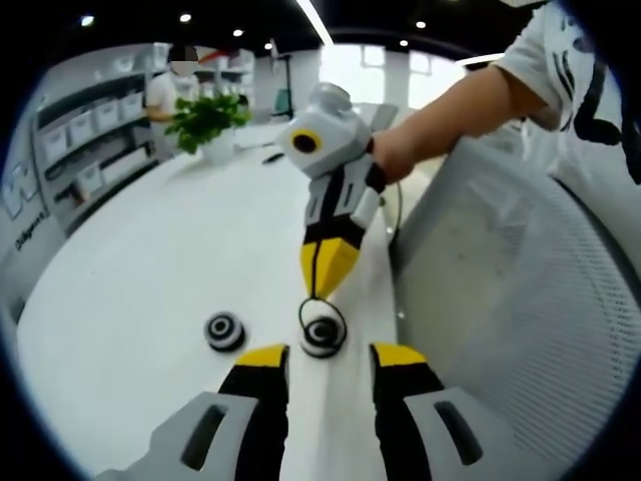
**Question:** In this picture, how far from the camera is the point at column 301, row 237?
**Answer:** 327 millimeters.

**Question:** Is the point at column 343, row 321 less than 90 millimeters from the camera?
**Answer:** Nope.

**Question:** Need the farther of the point at column 194, row 282 and the likely light metal wheel seen at column 323, row 339 from the camera.
**Answer:** The point at column 194, row 282.

**Question:** Any idea how far the point at column 278, row 298 is from the likely light metal wheel seen at column 323, row 339?
**Answer:** 83 millimeters.

**Question:** Depth-wise, which is further back, the point at column 278, row 298 or the point at column 302, row 133?
**Answer:** The point at column 278, row 298.

**Question:** Distance of the point at column 292, row 221 from the lens?
**Answer:** 363 millimeters.

**Question:** How far do you reckon the point at column 292, row 221 is from the point at column 343, row 321?
**Answer:** 206 millimeters.

